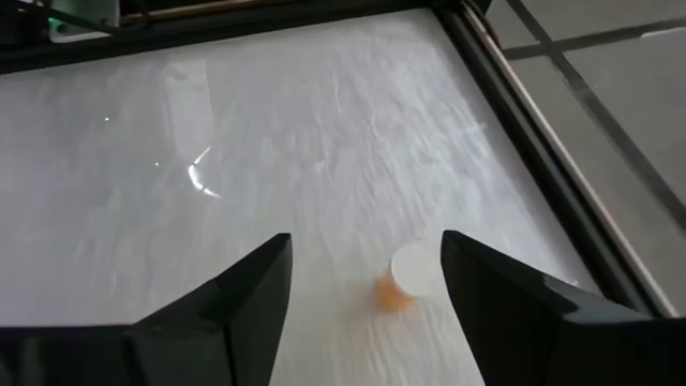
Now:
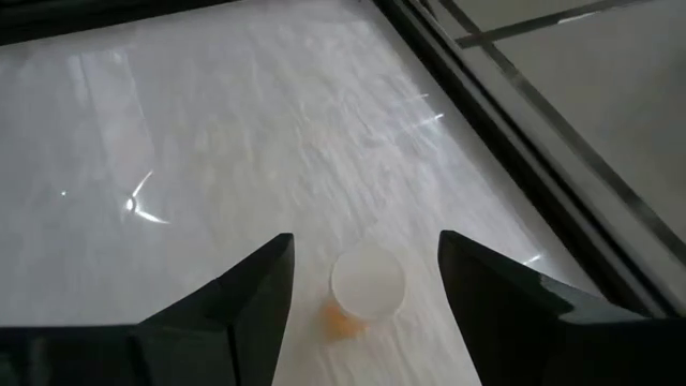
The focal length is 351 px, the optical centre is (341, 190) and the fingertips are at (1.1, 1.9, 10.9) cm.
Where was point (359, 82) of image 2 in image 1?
[424, 103]
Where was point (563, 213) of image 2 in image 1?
[584, 233]
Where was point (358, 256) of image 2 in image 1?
[413, 252]
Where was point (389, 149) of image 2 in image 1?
[443, 165]
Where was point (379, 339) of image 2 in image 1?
[416, 317]
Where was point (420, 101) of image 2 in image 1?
[474, 125]
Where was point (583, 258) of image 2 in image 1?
[592, 266]
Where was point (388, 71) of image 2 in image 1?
[451, 95]
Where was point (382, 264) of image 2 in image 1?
[429, 260]
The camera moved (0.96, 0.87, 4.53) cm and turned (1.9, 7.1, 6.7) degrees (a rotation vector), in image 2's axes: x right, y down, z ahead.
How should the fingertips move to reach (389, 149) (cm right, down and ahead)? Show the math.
Same point in image 1: (443, 165)
Lens distortion: small
Corrected for the turn = (443, 165) rotated by (-1.9, -7.1, -6.7) degrees = (394, 168)
Disparity in y = 168 - 149 = 19 px
Pixels from centre = 168 - 190 = -22 px
Depth = (focal length * move down - pixels from centre * move ahead) / disparity = (351 * 0.87 - (-22) * 4.53) / 19 = (305.37 - (-99.66)) / 19 = 405.03 / 19 = 21.3 cm
Right of the camera = (x - centre x) * depth / focal length = (389 - 341) * 21.3 / 351 = 2.9 cm
Down from the camera = (y - centre y) * depth / focal length = (149 - 190) * 21.3 / 351 = -2.5 cm
From the fingertips = (right, down, depth) - fingertips = (2.9, -2.5, 21.3) - (1.1, 1.9, 10.9) = (1.8, -4.4, 10.4) cm
If I closed now, would that point be between the fingertips? no
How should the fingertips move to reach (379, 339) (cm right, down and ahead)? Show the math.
Same point in image 1: (416, 317)
Lens distortion: small
Corrected for the turn = (416, 317) rotated by (-1.9, -7.1, -6.7) degrees = (387, 320)
Disparity in y = 320 - 339 = -19 px
Pixels from centre = 320 - 190 = 130 px
Depth = (focal length * move down - pixels from centre * move ahead) / disparity = (351 * 0.87 - 130 * 4.53) / (-19) = (305.37 - 588.9) / (-19) = -283.53 / (-19) = 14.9 cm
Right of the camera = (x - centre x) * depth / focal length = (379 - 341) * 14.9 / 351 = 1.6 cm
Down from the camera = (y - centre y) * depth / focal length = (339 - 190) * 14.9 / 351 = 6.3 cm
From the fingertips = (right, down, depth) - fingertips = (1.6, 6.3, 14.9) - (1.1, 1.9, 10.9) = (0.5, 4.4, 4.0) cm
If I closed now, would that point be between the fingertips? no
